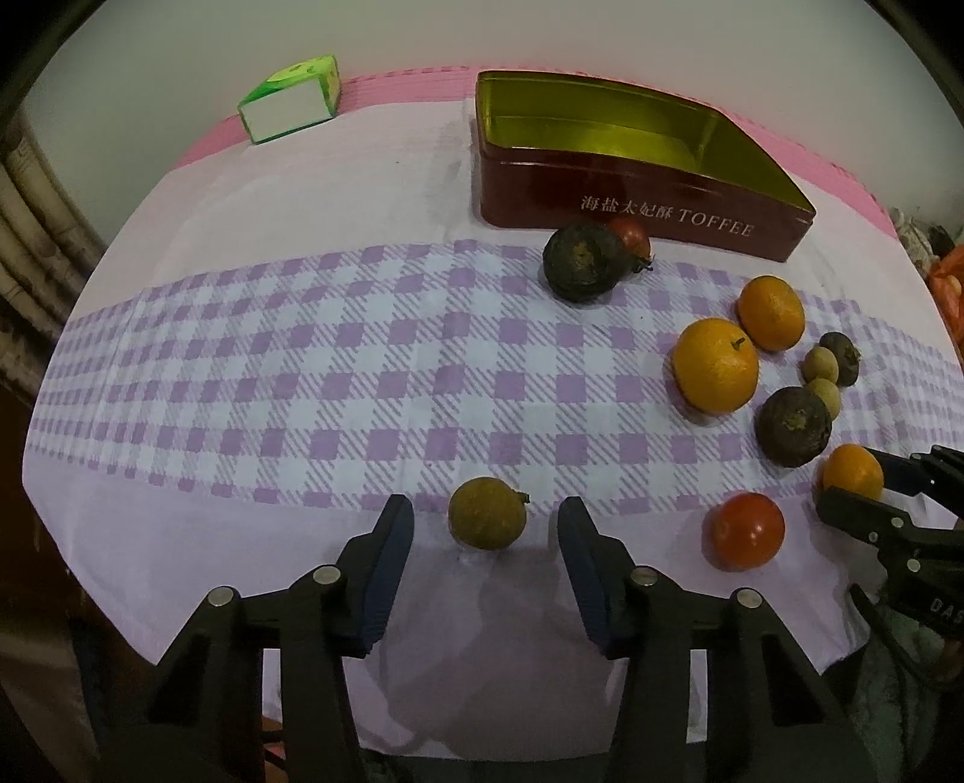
What's the depth of the small brown-green round fruit near (487, 512) in this frame?
11.3 centimeters

4 centimeters wide hole, the small brown-green round fruit near (487, 512) pass or not
Yep

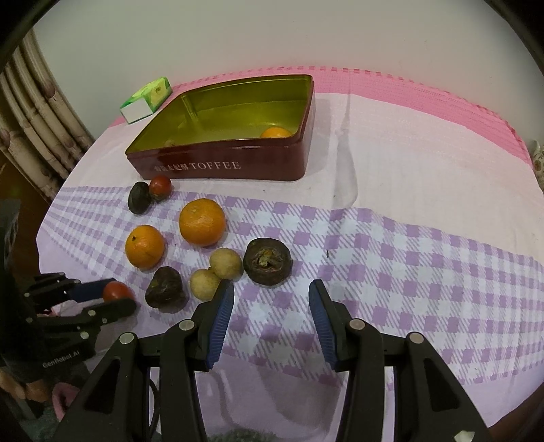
What's the depth of the dark brown wrinkled fruit near (267, 258) in this frame?
14.5 centimeters

9 centimeters wide hole, the dark brown wrinkled fruit near (267, 258) pass or not
Yep

